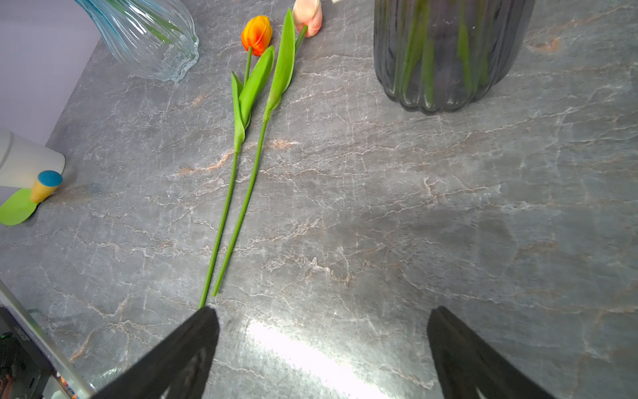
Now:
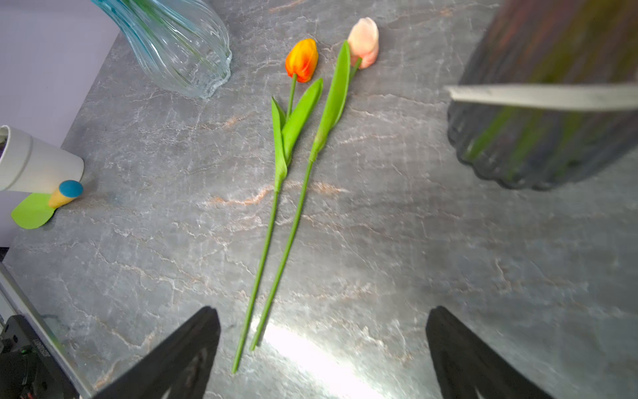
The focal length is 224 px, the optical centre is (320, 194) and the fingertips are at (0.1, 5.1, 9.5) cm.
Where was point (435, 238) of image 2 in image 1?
[373, 170]
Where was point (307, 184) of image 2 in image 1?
[262, 142]
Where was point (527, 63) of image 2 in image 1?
out of view
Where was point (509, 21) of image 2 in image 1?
out of view
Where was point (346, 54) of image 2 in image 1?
[290, 20]
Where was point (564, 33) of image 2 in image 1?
out of view
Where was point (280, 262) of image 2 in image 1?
[240, 215]
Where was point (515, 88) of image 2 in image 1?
out of view
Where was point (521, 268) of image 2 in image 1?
[445, 182]
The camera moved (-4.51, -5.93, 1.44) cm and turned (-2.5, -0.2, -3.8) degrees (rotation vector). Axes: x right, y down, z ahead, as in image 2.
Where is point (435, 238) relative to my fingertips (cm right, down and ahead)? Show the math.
Same point in image 1: (373, 170)
Lens distortion: small
With the camera's turn undone = (373, 170) rotated by (2.5, 0.2, 3.8) degrees = (376, 164)
Shift in y = 164 - 238 = -74 px
Pixels from centre = 164 - 194 = -30 px
Depth = (focal length * move down - pixels from centre * move ahead) / shift = (224 * (-5.93) - (-30) * 1.44) / (-74) = (-1328.32 - (-43.2)) / (-74) = -1285.12 / (-74) = 17.4 cm
Right of the camera: about 9.0 cm
Down from the camera: about 3.2 cm
Offset = (right, down, depth) - fingertips = (9.0, 3.2, 17.4) - (0.1, 5.1, 9.5) = (8.9, -1.9, 7.9) cm
Is that point where the fingertips would close? no
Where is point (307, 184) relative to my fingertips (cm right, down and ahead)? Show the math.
Same point in image 1: (262, 142)
Lens distortion: small
With the camera's turn undone = (262, 142) rotated by (2.5, 0.2, 3.8) degrees = (266, 128)
Shift in y = 128 - 184 = -56 px
Pixels from centre = 128 - 194 = -66 px
Depth = (focal length * move down - pixels from centre * move ahead) / shift = (224 * (-5.93) - (-66) * 1.44) / (-56) = (-1328.32 - (-95.04)) / (-56) = -1233.28 / (-56) = 22.0 cm
Right of the camera = (x - centre x) * depth / focal length = (307 - 320) * 22.0 / 224 = -1.3 cm
Down from the camera = (y - centre y) * depth / focal length = (184 - 194) * 22.0 / 224 = -1.0 cm
Offset = (right, down, depth) - fingertips = (-1.3, -1.0, 22.0) - (0.1, 5.1, 9.5) = (-1.4, -6.1, 12.5) cm
Is that point where the fingertips would close? no
